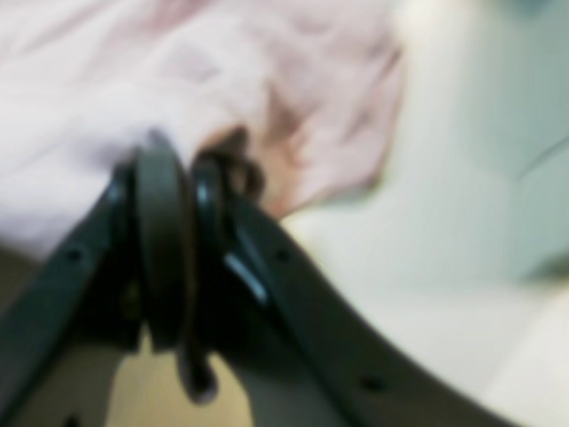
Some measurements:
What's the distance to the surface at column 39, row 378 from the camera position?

5.5 cm

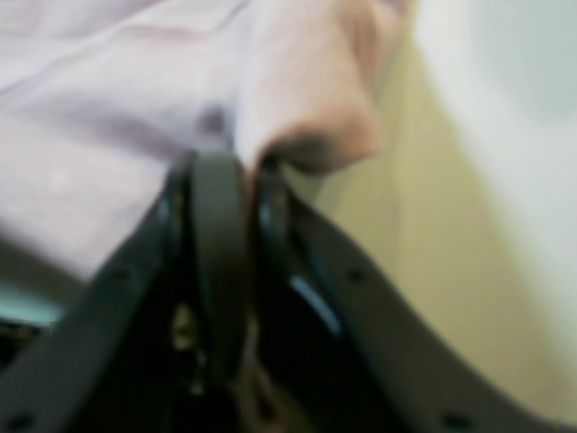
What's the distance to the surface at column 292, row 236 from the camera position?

9.5 cm

